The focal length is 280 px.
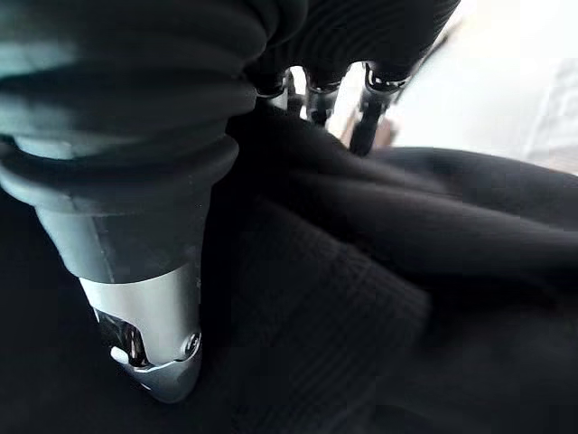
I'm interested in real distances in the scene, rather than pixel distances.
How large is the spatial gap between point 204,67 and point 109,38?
0.61 inches

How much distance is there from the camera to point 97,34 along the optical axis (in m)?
0.043

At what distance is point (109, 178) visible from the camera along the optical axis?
0.061 metres

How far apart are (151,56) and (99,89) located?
10 millimetres

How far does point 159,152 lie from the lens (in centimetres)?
5.7

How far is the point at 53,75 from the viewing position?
0.046 m

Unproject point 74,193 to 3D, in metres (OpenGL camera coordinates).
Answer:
(-0.043, 0.007, -0.060)

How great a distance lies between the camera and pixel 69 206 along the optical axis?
6.1 centimetres

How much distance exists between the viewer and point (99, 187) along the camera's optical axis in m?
0.060

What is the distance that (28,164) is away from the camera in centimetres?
6.2

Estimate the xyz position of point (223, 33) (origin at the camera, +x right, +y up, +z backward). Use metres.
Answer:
(-0.009, 0.035, -0.051)

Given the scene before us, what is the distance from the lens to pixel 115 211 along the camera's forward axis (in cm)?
6.3

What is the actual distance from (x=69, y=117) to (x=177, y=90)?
1.8 centimetres

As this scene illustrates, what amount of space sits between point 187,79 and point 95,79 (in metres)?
0.015

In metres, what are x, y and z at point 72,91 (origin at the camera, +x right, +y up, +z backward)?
(-0.033, 0.022, -0.046)

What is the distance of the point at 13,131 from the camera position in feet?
0.216
